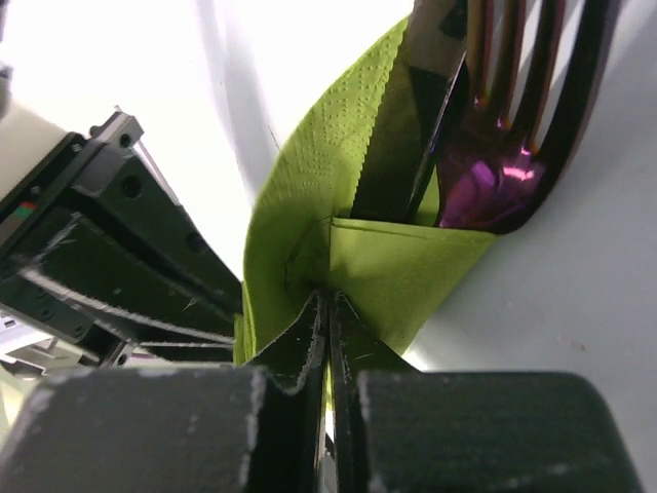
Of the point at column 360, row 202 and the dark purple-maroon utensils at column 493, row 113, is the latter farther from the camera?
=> No
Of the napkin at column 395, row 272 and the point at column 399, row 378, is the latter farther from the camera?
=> No
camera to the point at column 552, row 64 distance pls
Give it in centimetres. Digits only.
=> 6.0
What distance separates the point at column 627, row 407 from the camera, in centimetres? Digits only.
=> 7.6
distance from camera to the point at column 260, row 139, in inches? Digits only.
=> 7.0
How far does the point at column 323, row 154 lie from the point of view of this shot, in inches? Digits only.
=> 4.4
